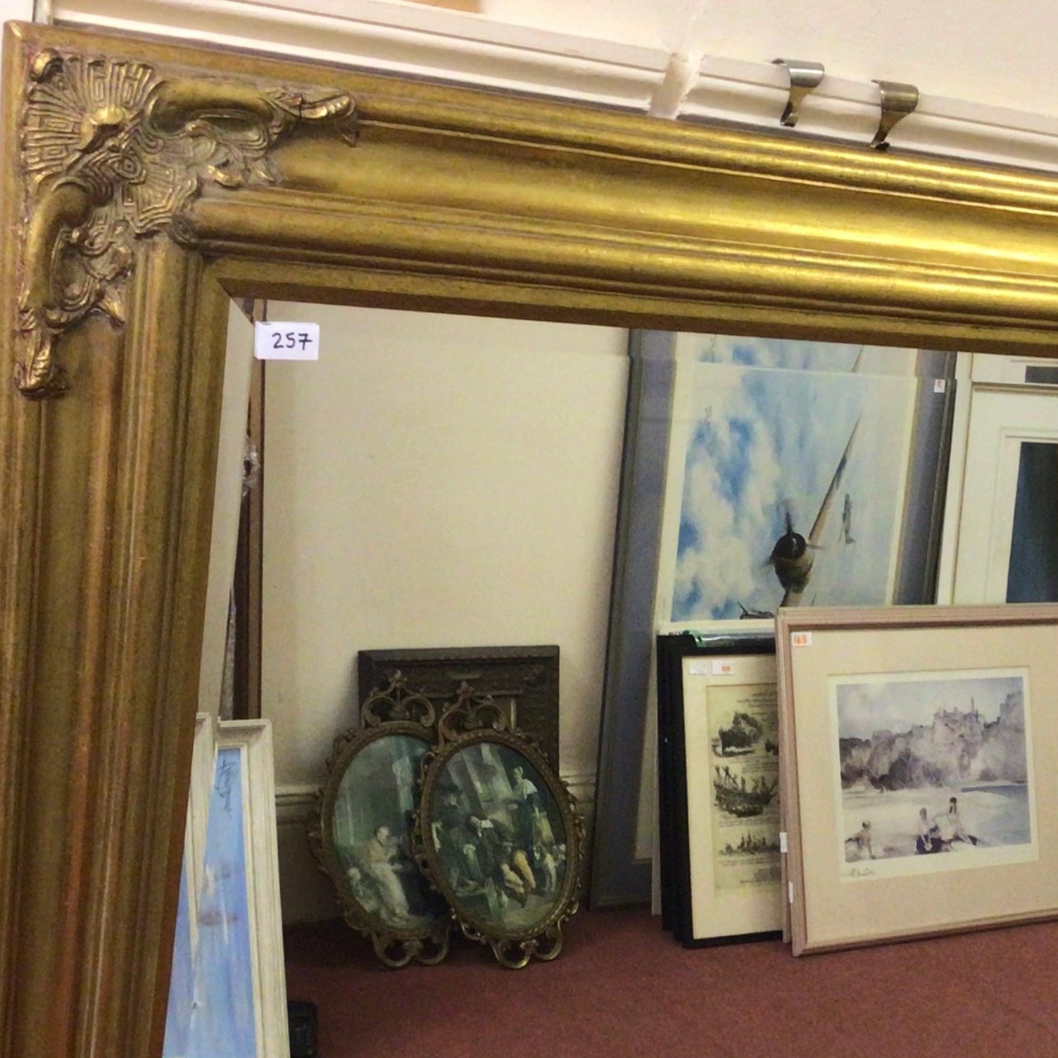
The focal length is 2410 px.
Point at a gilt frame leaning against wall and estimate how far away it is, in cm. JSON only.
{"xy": [131, 592], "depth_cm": 161.4}
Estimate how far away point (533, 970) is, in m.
1.966
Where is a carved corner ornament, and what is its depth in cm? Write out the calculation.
Pixel: (128, 180)
Endpoints: (15, 314), (230, 82)
Size in pixels = √((230 − 15)² + (314 − 82)²) = 316 px
Actual size ≈ 20.2 cm
Distance = focal length × actual size / size in pixels = 2410 × 20.2 / 316 = 154.1 cm
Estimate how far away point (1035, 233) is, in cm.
183.6
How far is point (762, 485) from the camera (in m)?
1.884
